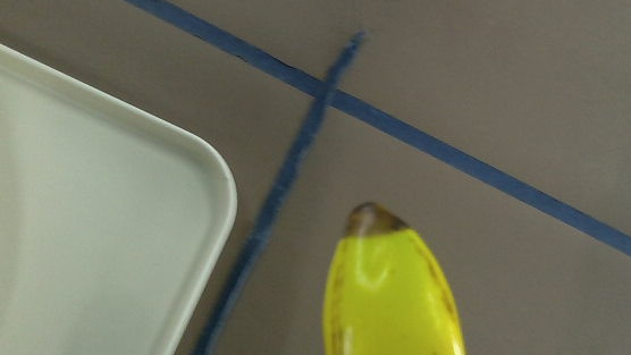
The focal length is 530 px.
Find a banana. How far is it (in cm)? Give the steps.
Location: (392, 332)
Edge pixels: (325, 343), (459, 328)
Span in pixels = sqrt((459 - 325)**2 + (343 - 328)**2) = 135 px
Actual span ~ 3.5 cm
Depth = focal length * actual span / span in pixels = 530 * 3.5 / 135 = 13.7 cm
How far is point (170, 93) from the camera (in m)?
0.273
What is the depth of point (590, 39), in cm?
30.6
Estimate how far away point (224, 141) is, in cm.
27.4
